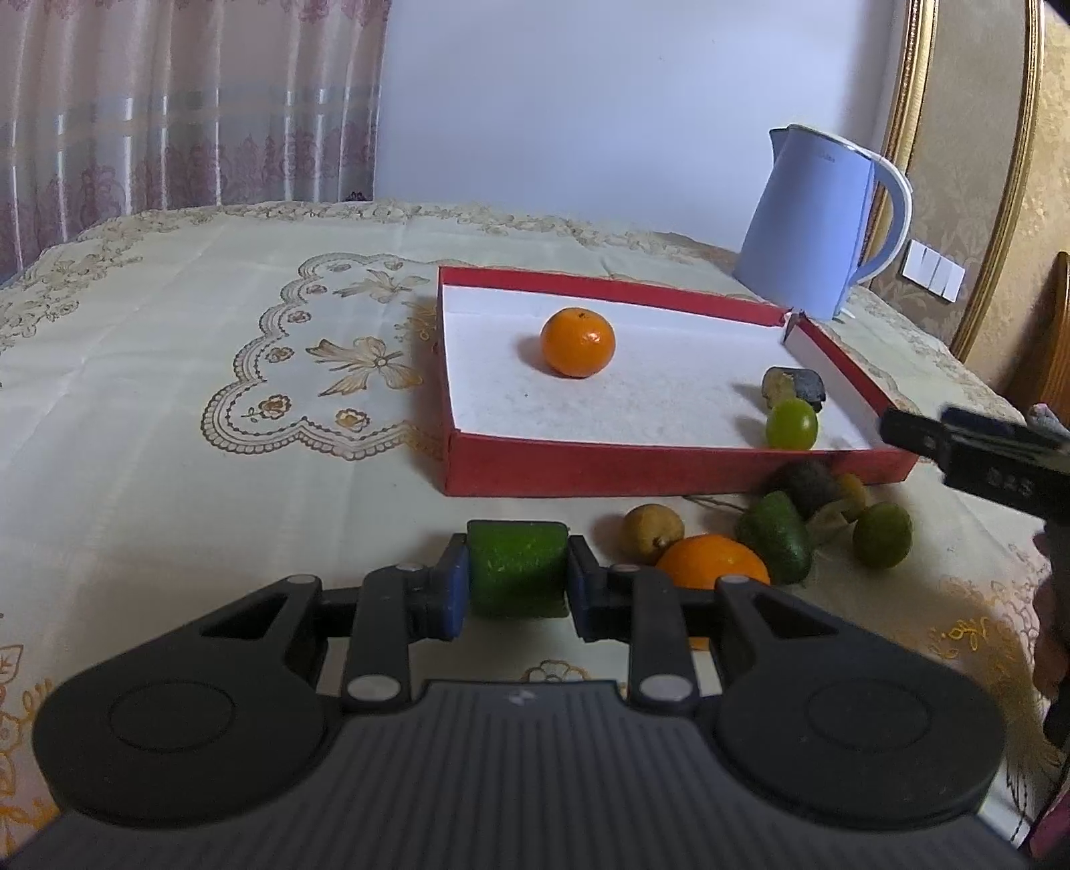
* **the orange at (577, 336) width (mm):** 44
* **the blue kettle z-depth (mm):** 494
* **estimated depth of the green tomato at (793, 421) (mm):** 255
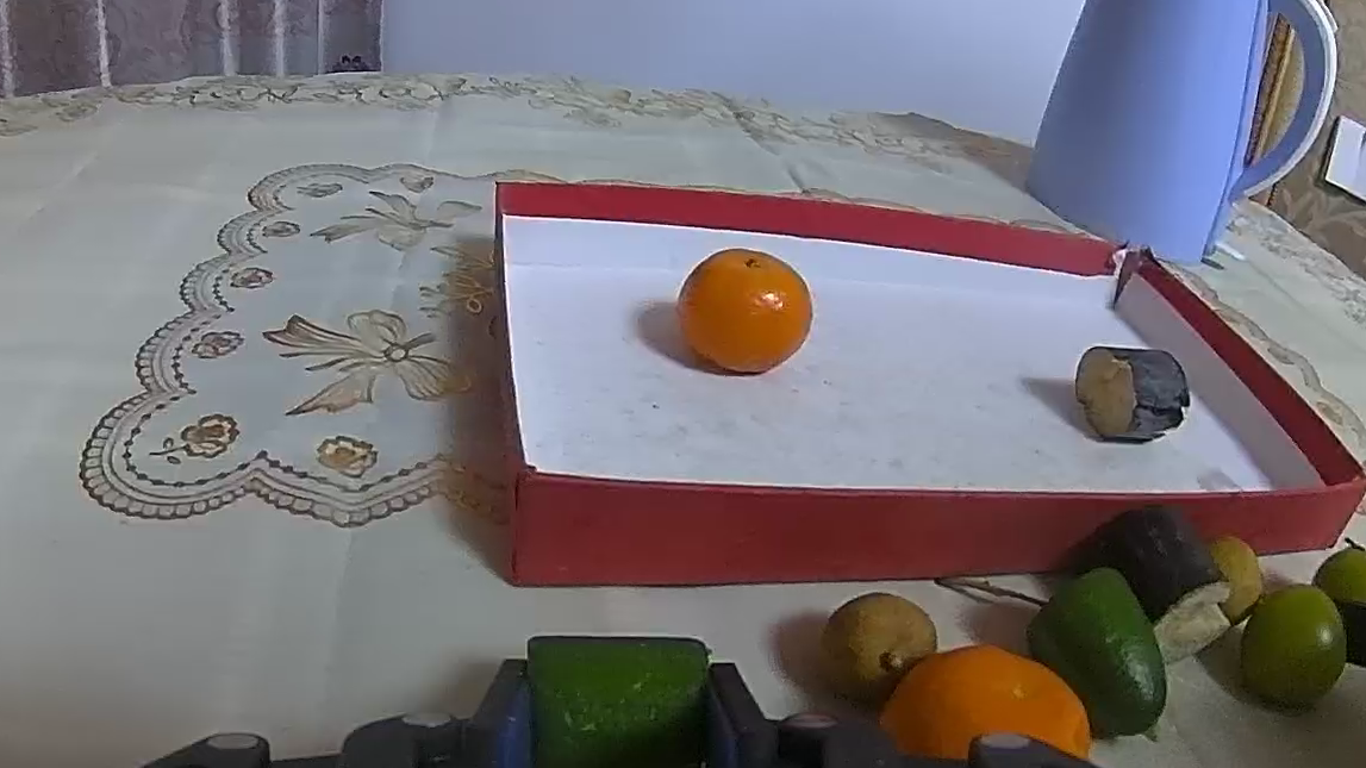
* **the whole orange at (744, 310) width (mm):** 44
* **the whole orange at (744, 310) z-depth (mm):** 280
* **estimated depth of the blue kettle (mm):** 491
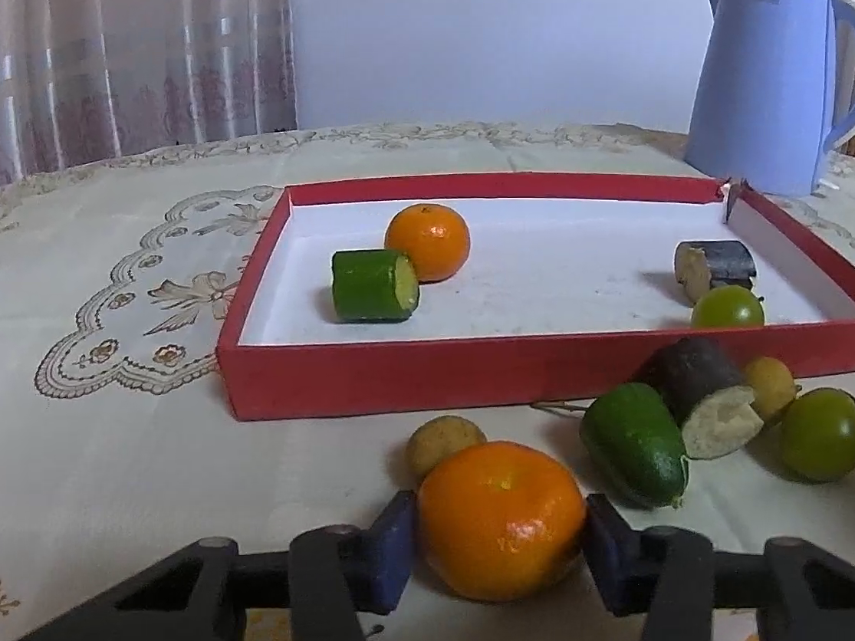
* **the green tomato at (824, 432) z-depth (mm):** 181
* **estimated depth of the red tray (mm):** 295
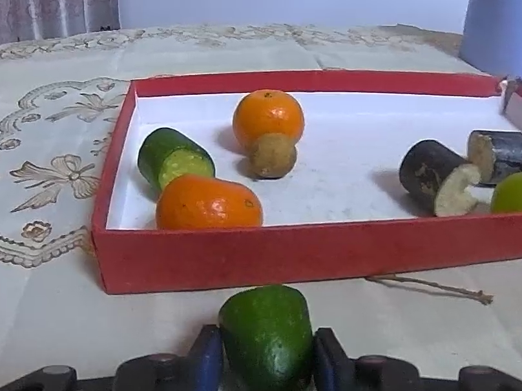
* **the orange at (192, 200) z-depth (mm):** 191
* **estimated depth of the red tray (mm):** 194
